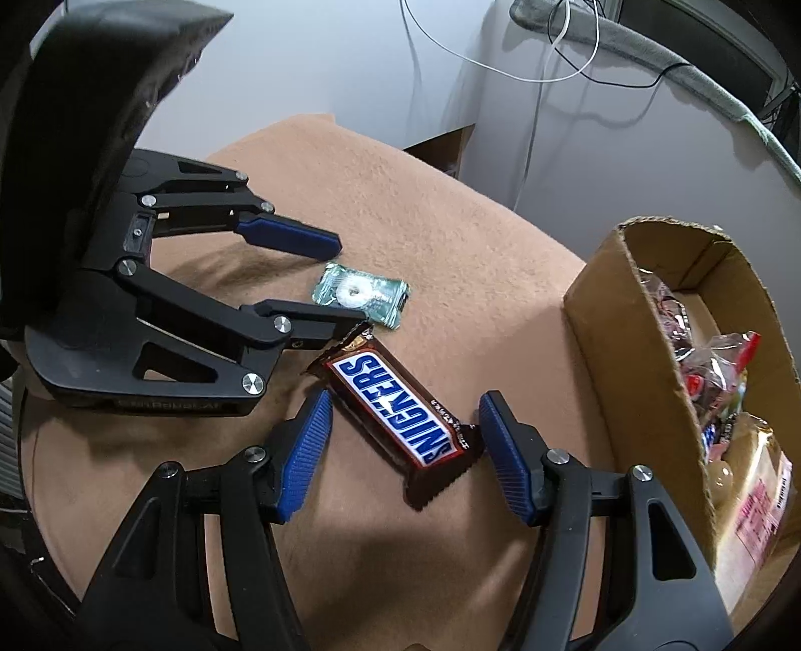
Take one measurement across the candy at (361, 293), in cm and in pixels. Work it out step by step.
Physical size ≈ 4.6 cm
Opposite edges: (319, 278), (403, 308)
Size in pixels = √((403 - 319)² + (308 - 278)²) = 89 px
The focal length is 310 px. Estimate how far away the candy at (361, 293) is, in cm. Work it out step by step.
Distance = focal length × physical size / size in pixels = 310 × 4.6 / 89 = 16.0 cm
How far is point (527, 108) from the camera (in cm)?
45.3
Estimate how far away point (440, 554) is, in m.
0.095
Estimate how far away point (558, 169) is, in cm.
49.2
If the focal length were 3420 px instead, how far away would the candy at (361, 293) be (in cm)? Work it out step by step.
Distance = focal length × physical size / size in pixels = 3420 × 4.6 / 89 = 176.8 cm
